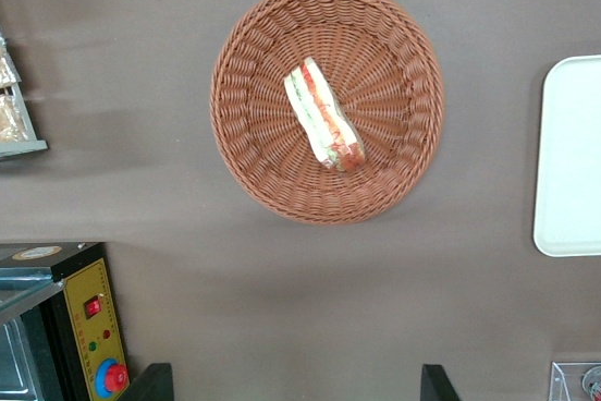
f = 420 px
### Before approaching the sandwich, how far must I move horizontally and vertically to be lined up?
Right: 0.5cm; up: 13.5cm.

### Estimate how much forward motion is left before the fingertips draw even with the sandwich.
34.7cm.

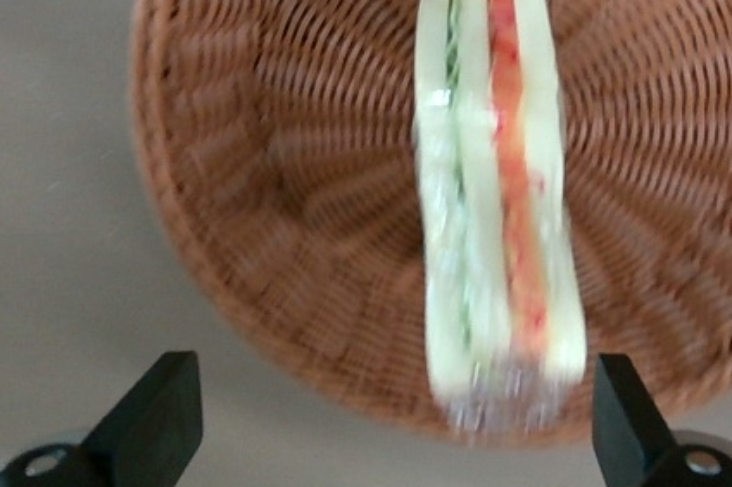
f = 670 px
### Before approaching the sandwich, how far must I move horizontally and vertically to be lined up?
Right: 2.7cm; up: 2.8cm.

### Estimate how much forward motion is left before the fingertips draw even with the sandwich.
5.9cm.

